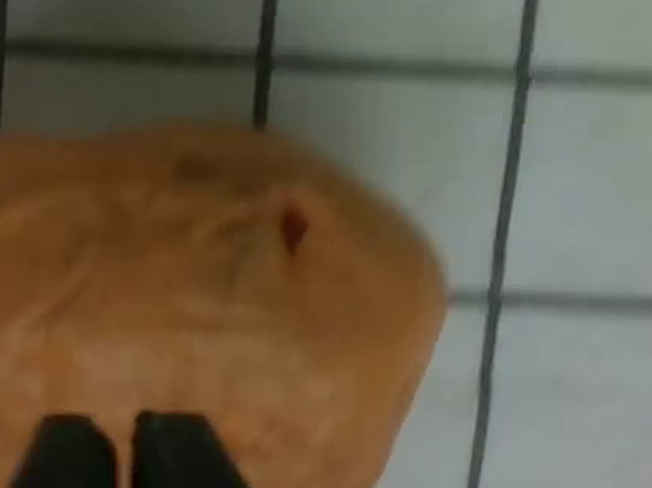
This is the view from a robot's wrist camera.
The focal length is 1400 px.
### The potato near [143, 292] is how far from the camera? Round it. Spell it out.
Nineteen centimetres.

### Next, the distance between the spot at [114, 165] and the potato near [143, 292]. Round it. Spell it out.
Two centimetres.

### I'd like to know the distance between the spot at [478, 336] and the spot at [514, 84]. Round it. Spell it out.
Five centimetres.

### I need to know if the spot at [148, 392] is closer than 28 centimetres to the camera. Write 1 for yes and 0 for no.
1

### the spot at [114, 165] further from lens than the spot at [514, 84]
Write 1 for yes and 0 for no.
0

